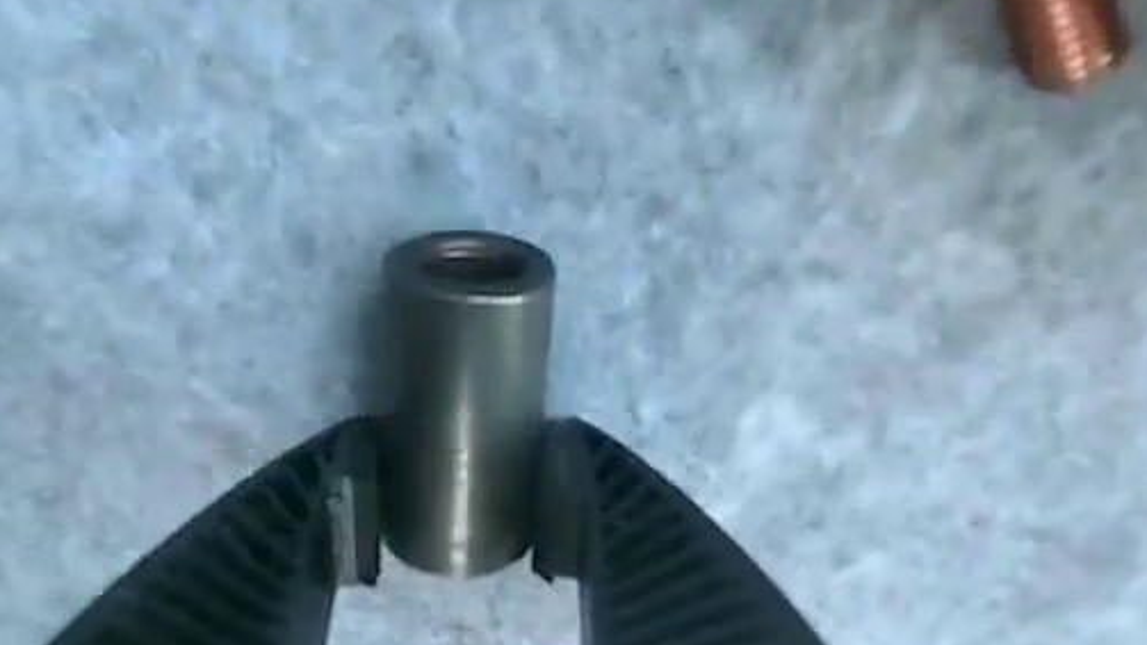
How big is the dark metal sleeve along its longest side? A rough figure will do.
4 cm

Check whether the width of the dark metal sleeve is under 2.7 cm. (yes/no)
yes

